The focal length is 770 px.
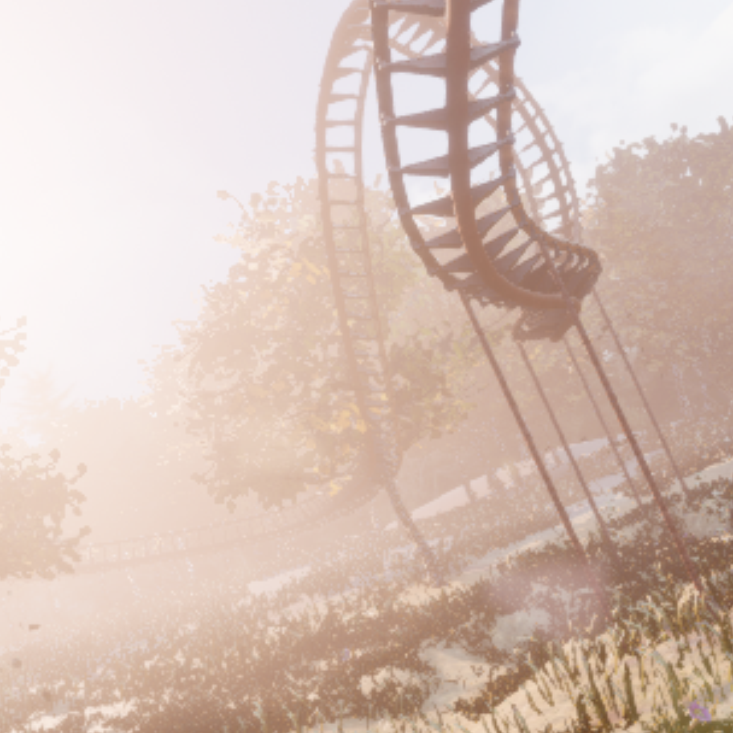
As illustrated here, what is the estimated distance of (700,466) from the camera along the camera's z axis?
42.6m

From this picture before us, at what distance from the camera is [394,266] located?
37.7 meters

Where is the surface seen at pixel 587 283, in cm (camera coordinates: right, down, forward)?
(634, -220, 2261)

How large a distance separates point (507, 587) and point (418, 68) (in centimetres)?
2009

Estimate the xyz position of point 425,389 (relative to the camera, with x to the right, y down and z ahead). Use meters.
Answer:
(3.04, 1.38, 39.18)

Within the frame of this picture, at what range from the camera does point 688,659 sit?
45.7 feet

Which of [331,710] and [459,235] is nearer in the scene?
[459,235]

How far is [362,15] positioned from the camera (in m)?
30.9

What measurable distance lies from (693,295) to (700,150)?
1523 centimetres

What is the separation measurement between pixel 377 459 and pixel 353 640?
10.3m

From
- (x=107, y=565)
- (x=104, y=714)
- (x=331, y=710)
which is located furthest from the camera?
(x=107, y=565)

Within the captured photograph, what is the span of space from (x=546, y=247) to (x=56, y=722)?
25.0 m

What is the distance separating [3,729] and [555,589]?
2170 cm

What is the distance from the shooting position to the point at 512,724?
13.9 m

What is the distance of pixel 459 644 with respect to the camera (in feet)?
77.5

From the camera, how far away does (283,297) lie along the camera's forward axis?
1455 inches

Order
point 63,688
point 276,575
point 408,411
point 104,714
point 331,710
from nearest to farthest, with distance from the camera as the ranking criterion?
1. point 331,710
2. point 104,714
3. point 63,688
4. point 408,411
5. point 276,575

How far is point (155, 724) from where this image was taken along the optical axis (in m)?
22.4

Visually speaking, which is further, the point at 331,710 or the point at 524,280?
the point at 331,710

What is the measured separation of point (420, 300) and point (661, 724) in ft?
107

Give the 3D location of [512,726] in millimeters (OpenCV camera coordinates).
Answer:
(2878, 7068, 14020)

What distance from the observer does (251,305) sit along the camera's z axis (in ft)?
144

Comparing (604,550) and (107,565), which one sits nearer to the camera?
(604,550)
